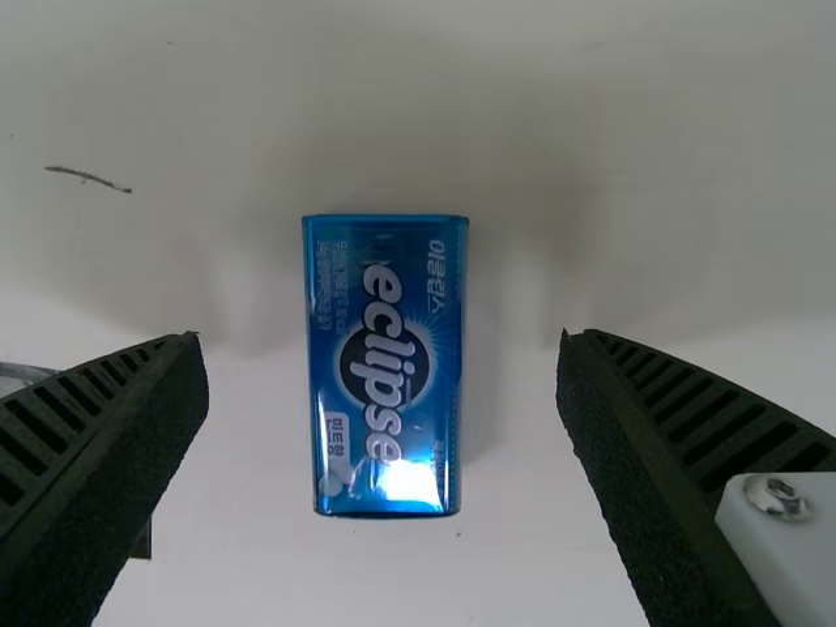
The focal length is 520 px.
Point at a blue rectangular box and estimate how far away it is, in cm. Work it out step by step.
Location: (384, 274)
Endpoints: (385, 216), (385, 515)
Span in the image = 515 - 216 = 299 px
Real span ≈ 7.2 cm
Depth = focal length × real span / span in the image = 520 × 7.2 / 299 = 12.5 cm
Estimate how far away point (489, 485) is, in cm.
15.6
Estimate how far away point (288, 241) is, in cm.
13.9
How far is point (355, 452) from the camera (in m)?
0.123
